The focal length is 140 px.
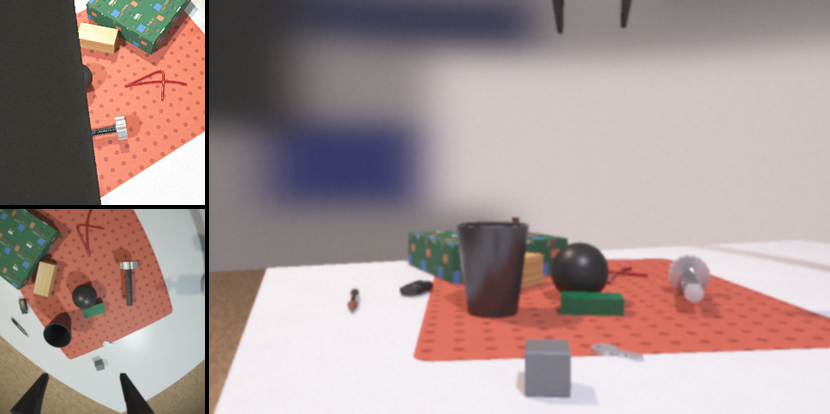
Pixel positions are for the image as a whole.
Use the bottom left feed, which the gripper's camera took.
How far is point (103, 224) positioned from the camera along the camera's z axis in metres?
0.336

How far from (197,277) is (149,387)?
525mm

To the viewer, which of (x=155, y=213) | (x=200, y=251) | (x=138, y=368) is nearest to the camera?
(x=155, y=213)

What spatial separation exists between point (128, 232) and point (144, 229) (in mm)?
49

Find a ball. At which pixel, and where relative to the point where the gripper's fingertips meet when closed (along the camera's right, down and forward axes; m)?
(84,296), offset (-0.026, -0.096, 0.219)

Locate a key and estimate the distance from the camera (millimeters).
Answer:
[108, 343], 473 millimeters

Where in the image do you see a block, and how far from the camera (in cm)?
[94,310], 40.8 cm

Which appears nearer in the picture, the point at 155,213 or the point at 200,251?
the point at 155,213

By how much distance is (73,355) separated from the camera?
0.487m

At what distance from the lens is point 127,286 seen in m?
0.379

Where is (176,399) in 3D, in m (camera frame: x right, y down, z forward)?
(1.196, 1.389, 1.774)

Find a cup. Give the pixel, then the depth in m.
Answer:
(58, 331), 0.414 m

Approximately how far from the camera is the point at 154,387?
23.83 inches

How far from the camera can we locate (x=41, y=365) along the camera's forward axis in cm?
49.9

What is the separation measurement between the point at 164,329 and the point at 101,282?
0.277 metres

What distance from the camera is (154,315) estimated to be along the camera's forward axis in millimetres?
450

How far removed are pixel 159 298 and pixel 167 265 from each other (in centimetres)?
10.6

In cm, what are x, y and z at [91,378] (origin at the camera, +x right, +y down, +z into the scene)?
(-4.0, 27.2, 54.0)

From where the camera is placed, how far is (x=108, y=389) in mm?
577

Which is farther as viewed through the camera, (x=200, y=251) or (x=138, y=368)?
(x=138, y=368)

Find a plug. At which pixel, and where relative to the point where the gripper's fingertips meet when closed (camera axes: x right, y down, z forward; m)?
(23,305), offset (-0.222, -0.076, 0.268)

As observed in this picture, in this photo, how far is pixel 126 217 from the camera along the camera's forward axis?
331 millimetres

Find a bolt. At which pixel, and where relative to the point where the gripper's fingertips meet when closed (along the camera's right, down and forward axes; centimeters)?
(128,279), offset (8.7, -14.4, 24.5)
